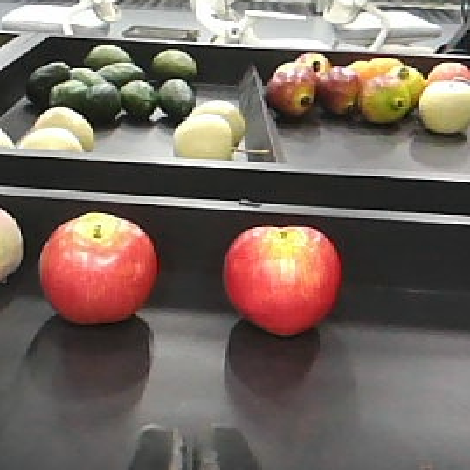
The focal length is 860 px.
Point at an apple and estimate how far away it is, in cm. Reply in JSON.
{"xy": [96, 268], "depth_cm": 68.8}
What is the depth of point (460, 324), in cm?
76.4
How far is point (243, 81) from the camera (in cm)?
151.6
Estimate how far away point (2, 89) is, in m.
1.31
